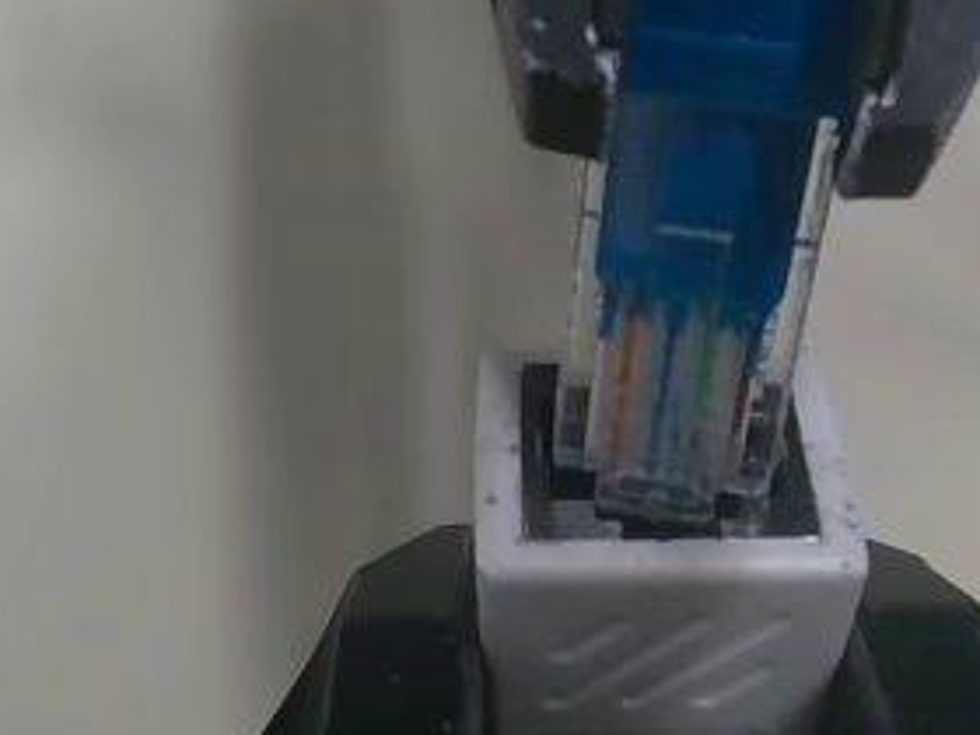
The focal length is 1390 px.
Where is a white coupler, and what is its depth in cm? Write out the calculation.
Location: (659, 684)
Edges: (477, 624), (852, 624)
Span in the image = 852 - 477 = 375 px
True span ~ 2.0 cm
Distance from the camera = focal length * true span / span in the image = 1390 * 2.0 / 375 = 7.4 cm
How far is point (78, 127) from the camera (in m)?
0.15
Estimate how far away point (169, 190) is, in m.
0.14
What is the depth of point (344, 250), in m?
0.14
